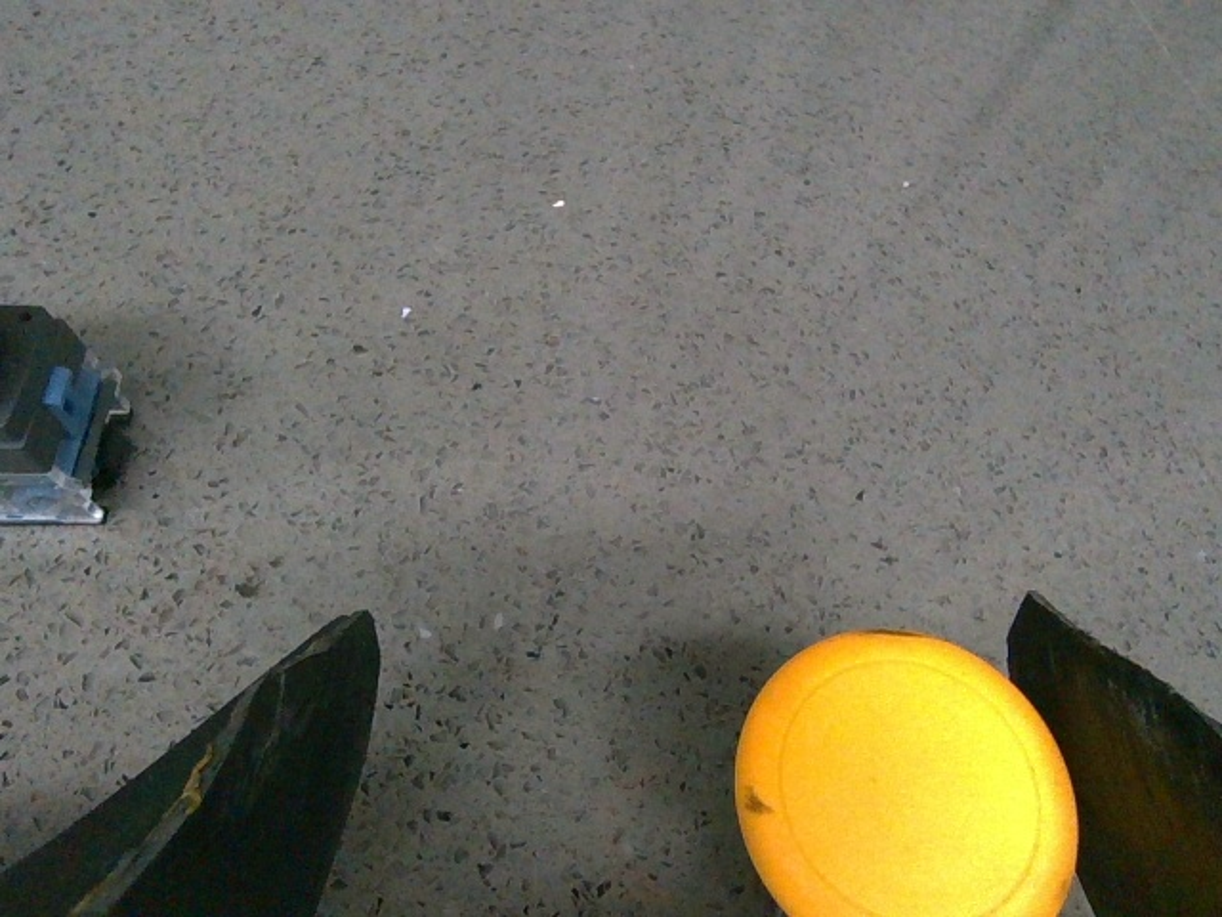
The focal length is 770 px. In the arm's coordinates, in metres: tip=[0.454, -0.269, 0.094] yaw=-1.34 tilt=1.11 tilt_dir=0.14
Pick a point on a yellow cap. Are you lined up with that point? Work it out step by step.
Yellow cap: pixel (907, 774)
Going straight down, the gripper lands at: (599, 728)
Error right in the image ≈ 0.018 m
Error up in the image ≈ -0.024 m
Image right, in the arm's axes = (cos(yaw), sin(yaw)) = (cos(-1.34), sin(-1.34)) = (0.229, -0.973)
Image up, in the arm's axes = (-sin(yaw), cos(yaw)) = (0.973, 0.229)
Move = error right * image right + error up * image up = 0.018 * (0.229, -0.973) + (-0.024) * (0.973, 0.229) = (-0.019, -0.023) m
Target = tip + move = (0.454, -0.269) + (-0.019, -0.023) = (0.435, -0.292) m
Length of the move = sqrt((-0.019)^2 + (-0.023)^2) = 0.030 m
Lined up (within 0.02 m)? 0.030 >= 0.02, so no
